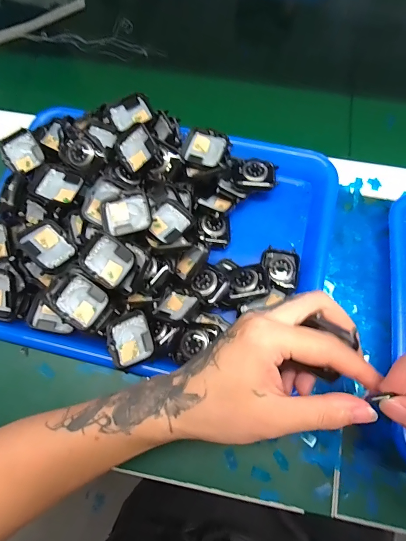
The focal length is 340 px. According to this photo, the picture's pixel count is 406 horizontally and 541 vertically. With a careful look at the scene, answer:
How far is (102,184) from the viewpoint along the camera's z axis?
299 millimetres

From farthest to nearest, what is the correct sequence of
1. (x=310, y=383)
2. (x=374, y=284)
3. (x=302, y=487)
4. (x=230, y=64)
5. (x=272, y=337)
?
1. (x=230, y=64)
2. (x=374, y=284)
3. (x=302, y=487)
4. (x=310, y=383)
5. (x=272, y=337)

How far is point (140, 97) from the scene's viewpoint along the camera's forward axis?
335mm

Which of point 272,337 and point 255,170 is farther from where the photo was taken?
point 255,170

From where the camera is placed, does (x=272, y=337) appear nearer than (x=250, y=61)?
Yes

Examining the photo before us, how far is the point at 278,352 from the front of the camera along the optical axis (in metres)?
0.190

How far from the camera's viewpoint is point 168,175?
32.1 centimetres

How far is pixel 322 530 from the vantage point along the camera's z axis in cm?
37.2

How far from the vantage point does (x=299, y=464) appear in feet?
0.926

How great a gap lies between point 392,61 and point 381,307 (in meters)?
1.314

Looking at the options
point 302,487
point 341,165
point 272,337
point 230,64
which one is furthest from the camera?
point 230,64

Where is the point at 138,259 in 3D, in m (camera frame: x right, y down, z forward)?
(-0.054, -0.010, 0.286)

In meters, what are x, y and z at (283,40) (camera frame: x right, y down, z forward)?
(0.238, -0.676, 0.978)

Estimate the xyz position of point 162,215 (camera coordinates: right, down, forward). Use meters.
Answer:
(-0.037, -0.052, 0.318)

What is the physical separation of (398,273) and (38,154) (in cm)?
37.4

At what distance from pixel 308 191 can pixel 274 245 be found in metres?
0.067

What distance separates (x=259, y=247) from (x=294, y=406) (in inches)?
7.16

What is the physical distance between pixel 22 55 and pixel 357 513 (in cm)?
64.4

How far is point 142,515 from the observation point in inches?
15.35

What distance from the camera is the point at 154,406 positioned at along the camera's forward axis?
21.4 centimetres

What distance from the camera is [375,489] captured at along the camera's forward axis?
0.889 ft

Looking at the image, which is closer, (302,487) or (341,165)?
(302,487)

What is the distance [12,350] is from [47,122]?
239mm
